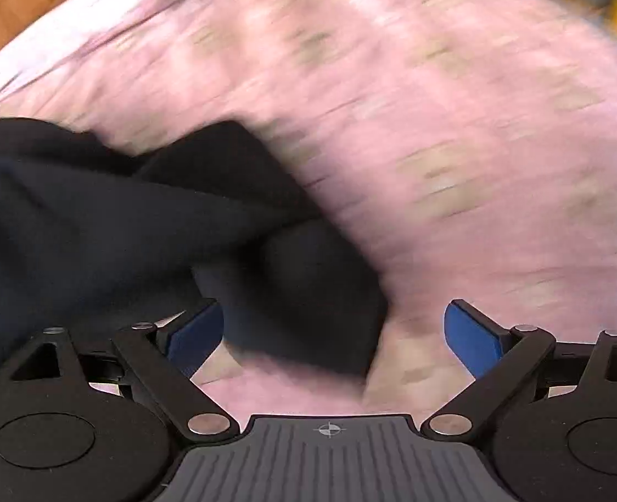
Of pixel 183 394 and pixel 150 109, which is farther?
pixel 150 109

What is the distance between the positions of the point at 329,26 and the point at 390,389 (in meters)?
0.319

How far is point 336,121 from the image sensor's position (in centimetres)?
27.9

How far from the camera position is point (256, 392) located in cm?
19.5

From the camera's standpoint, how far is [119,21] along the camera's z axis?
40.0 cm

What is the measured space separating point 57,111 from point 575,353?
442 mm

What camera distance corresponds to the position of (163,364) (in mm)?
78

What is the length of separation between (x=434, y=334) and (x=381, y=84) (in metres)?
0.195

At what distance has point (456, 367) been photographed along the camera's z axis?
7.38 inches

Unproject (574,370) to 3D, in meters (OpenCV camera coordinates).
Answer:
(0.060, 0.029, 0.077)

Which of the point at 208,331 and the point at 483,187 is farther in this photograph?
the point at 483,187

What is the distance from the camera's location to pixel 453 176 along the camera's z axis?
0.242 metres

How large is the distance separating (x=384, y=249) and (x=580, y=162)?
0.155 meters

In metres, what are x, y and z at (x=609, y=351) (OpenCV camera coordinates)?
(0.065, 0.024, 0.071)

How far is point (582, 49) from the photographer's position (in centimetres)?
29.2

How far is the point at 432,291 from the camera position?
209mm

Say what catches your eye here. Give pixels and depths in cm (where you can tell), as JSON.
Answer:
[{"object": "black garment", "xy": [67, 229]}, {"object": "pink quilt", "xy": [463, 114], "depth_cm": 26.8}]

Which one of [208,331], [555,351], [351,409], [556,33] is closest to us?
[555,351]
